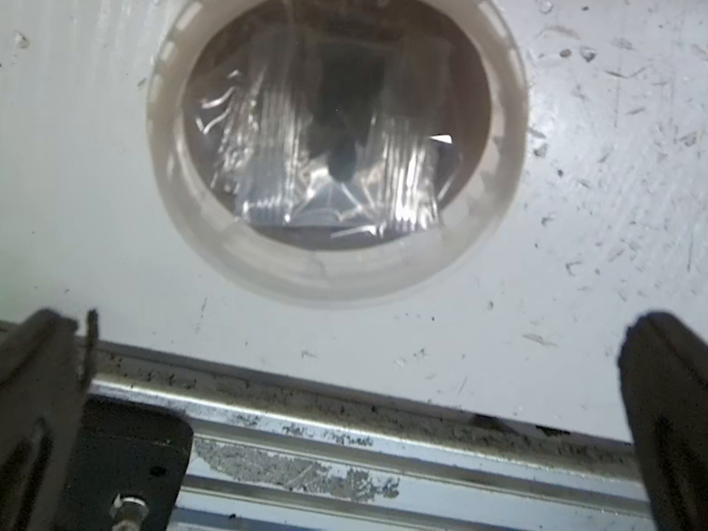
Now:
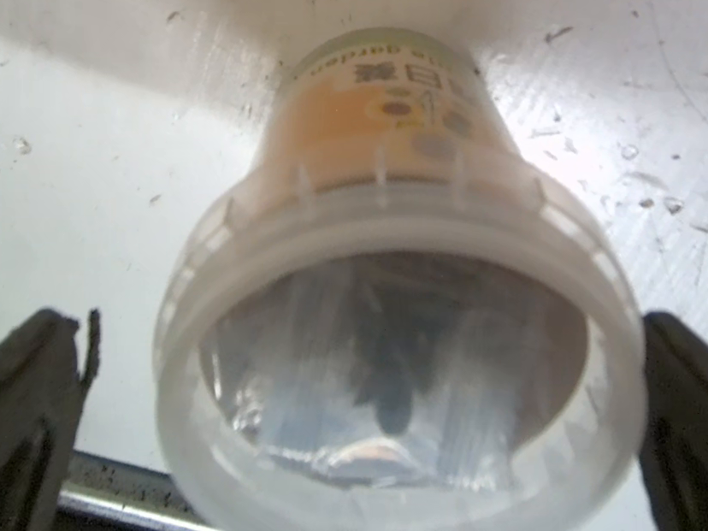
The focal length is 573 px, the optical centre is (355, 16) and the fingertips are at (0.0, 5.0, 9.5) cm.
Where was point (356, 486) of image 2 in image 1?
[318, 243]
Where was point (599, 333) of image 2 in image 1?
[498, 83]
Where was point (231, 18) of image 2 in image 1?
out of view
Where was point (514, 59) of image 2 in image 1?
out of view
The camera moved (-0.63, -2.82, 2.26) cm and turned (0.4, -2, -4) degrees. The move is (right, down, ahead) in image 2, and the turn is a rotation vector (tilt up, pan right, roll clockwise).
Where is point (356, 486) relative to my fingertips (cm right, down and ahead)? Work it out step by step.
Same point in image 1: (318, 243)
Lens distortion: small
With the camera's turn undone = (318, 243) rotated by (-0.4, 2, 4) degrees = (322, 245)
Disparity in y = 245 - 486 = -241 px
Pixels from centre = 245 - 16 = 229 px
Depth = (focal length · move down - pixels from centre · move ahead) / disparity = (573 · (-2.82) - 229 · 2.26) / (-241) = (-1615.86 - 517.54) / (-241) = -2133.4 / (-241) = 8.9 cm
Right of the camera ≈ 0.0 cm
Down from the camera ≈ 6.8 cm
From the fingertips = (right, down, depth) - fingertips = (0.0, 6.8, 8.9) - (0.0, 5.0, 9.5) = (0.0, 1.8, -0.6) cm
Between the fingers? maybe
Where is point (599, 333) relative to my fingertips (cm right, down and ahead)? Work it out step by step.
Same point in image 1: (498, 83)
Lens distortion: small
With the camera's turn undone = (498, 83) rotated by (-0.4, 2, 4) degrees = (514, 98)
Disparity in y = 98 - 333 = -235 px
Pixels from centre = 98 - 16 = 82 px
Depth = (focal length · move down - pixels from centre · move ahead) / disparity = (573 · (-2.82) - 82 · 2.26) / (-235) = (-1615.86 - 185.32) / (-235) = -1801.18 / (-235) = 7.7 cm
Right of the camera ≈ 3.3 cm
Down from the camera ≈ 4.0 cm
From the fingertips = (right, down, depth) - fingertips = (3.3, 4.0, 7.7) - (0.0, 5.0, 9.5) = (3.3, -1.0, -1.8) cm
Between the fingers? maybe
